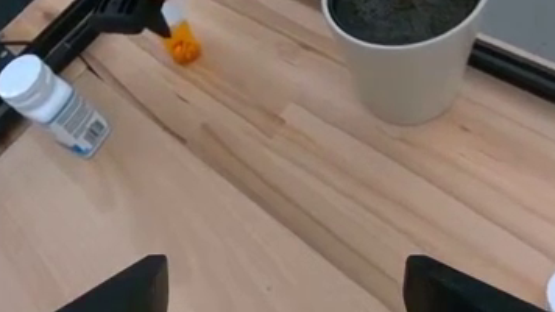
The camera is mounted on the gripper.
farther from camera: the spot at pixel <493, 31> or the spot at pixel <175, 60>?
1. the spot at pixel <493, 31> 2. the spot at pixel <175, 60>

1

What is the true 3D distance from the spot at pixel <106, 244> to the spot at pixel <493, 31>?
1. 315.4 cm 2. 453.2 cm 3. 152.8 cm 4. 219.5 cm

3

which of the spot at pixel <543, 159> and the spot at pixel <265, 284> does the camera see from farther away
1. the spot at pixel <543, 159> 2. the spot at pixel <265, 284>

1

